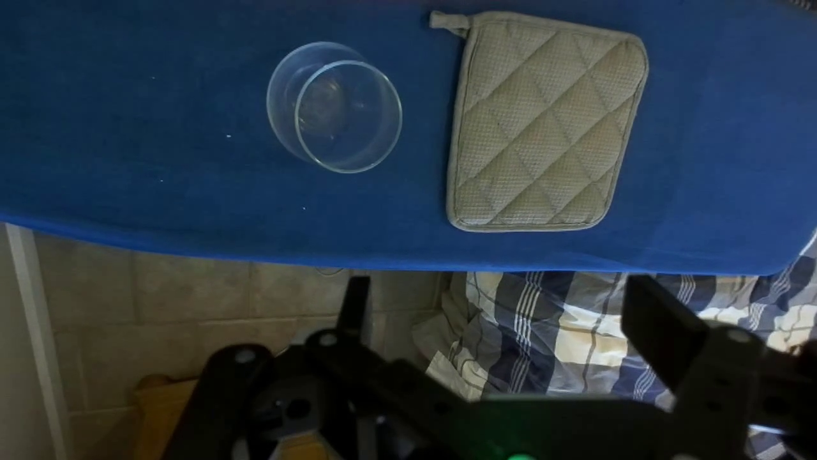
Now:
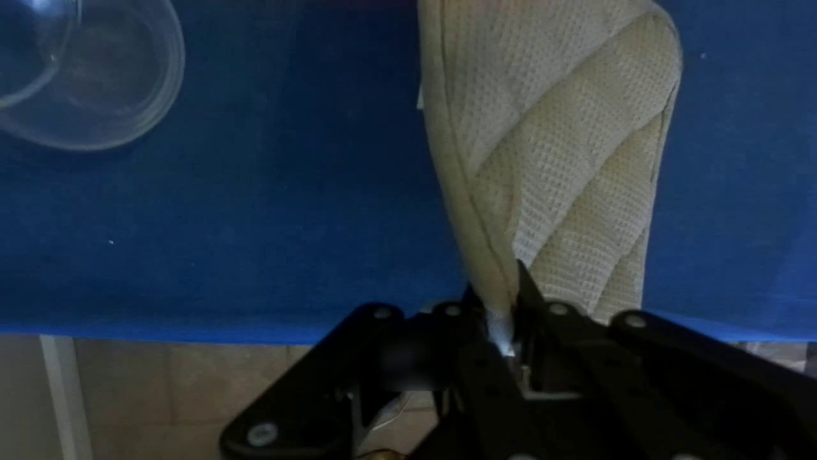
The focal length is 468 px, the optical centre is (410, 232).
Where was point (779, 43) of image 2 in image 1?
[676, 110]
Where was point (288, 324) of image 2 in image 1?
[395, 259]
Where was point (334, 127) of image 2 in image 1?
[439, 146]
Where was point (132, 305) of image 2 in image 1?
[309, 246]
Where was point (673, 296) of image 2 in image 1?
[598, 247]
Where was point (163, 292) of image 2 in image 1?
[327, 239]
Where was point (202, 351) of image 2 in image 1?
[168, 262]
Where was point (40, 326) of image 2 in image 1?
[254, 258]
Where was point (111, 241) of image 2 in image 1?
[303, 209]
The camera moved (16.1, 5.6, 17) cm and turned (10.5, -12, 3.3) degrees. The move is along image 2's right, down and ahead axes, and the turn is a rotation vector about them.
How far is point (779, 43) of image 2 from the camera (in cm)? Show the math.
Match in image 1: (676, 110)
Lens distortion: small
Corrected for the turn = (676, 110) rotated by (-10.5, 12, -3.3) degrees = (806, 167)
Parallax in y = 167 − 43 = 124 px
Pixels from centre = 167 − 232 = -65 px
Depth = (focal length × move down − pixels from centre × move ahead) ÷ parallax = (468 × 5.6 − (-65) × 17) ÷ 124 = (2620.8 − (-1105)) ÷ 124 = 3725.8 ÷ 124 = 30.0 cm
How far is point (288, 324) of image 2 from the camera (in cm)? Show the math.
Match in image 1: (395, 259)
Lens distortion: small
Corrected for the turn = (395, 259) rotated by (-10.5, 12, -3.3) degrees = (499, 346)
Parallax in x = 499 − 288 = 211 px
Pixels from centre = 499 − 410 = 89 px
Depth = (focal length × move right − pixels from centre × move ahead) ÷ parallax = (468 × 16.1 − 89 × 17) ÷ 211 = (7534.8 − 1513) ÷ 211 = 6021.8 ÷ 211 = 28.5 cm
